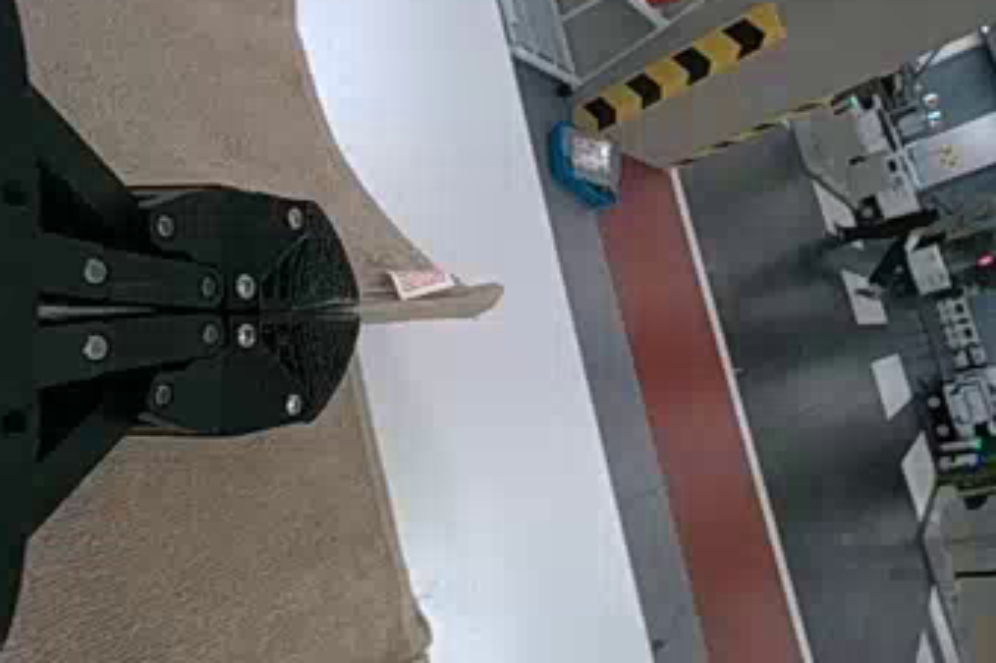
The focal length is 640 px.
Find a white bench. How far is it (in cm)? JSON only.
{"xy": [484, 428], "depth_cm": 39.5}
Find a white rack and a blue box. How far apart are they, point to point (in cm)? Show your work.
White rack: pixel (534, 22), depth: about 223.8 cm
Blue box: pixel (564, 175), depth: about 217.8 cm
Difference across the image: about 56.2 cm
Depth difference = 223.8 - 217.8 = 6.0 cm
Total distance = sqrt(difference across the image^2 + depth difference^2) = sqrt(56.2^2 + 6.0^2) = 56.5 cm
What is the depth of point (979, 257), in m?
12.93
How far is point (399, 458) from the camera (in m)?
0.34
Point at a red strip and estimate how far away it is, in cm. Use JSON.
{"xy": [696, 443], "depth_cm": 264.0}
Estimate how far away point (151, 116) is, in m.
0.27
